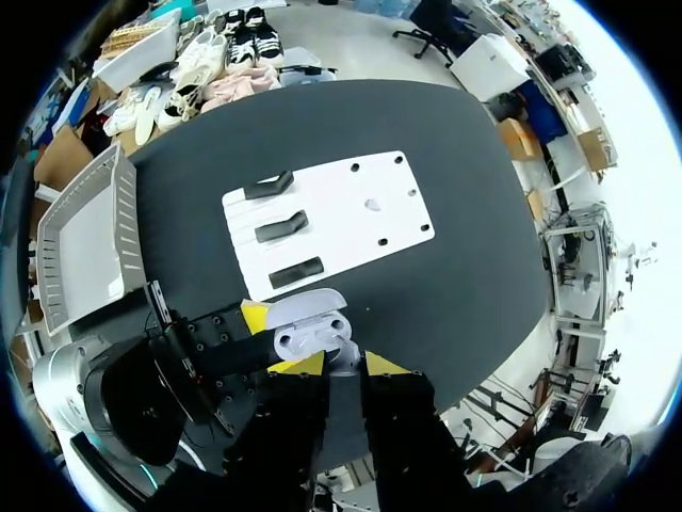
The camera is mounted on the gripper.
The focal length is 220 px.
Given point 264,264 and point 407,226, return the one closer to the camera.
point 264,264
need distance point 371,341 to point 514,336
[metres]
0.391
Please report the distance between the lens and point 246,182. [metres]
0.290
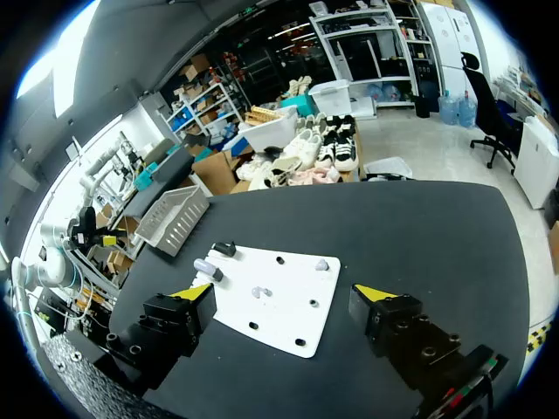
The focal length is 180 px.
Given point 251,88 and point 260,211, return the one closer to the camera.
point 260,211
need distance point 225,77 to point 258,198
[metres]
3.390
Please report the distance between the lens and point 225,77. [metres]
2.505
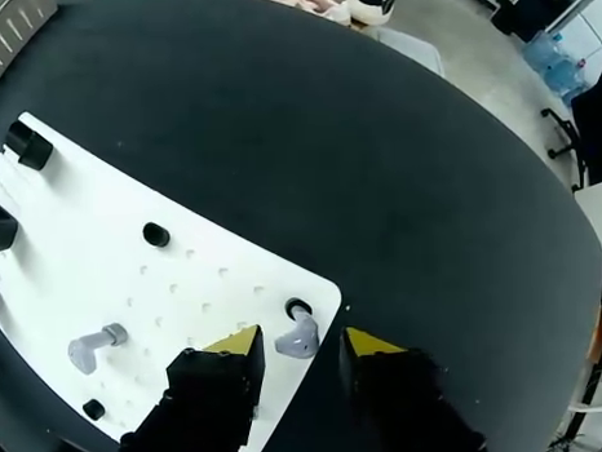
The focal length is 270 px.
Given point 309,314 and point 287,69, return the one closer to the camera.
point 309,314
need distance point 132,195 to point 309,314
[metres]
0.114
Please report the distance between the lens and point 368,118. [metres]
0.166
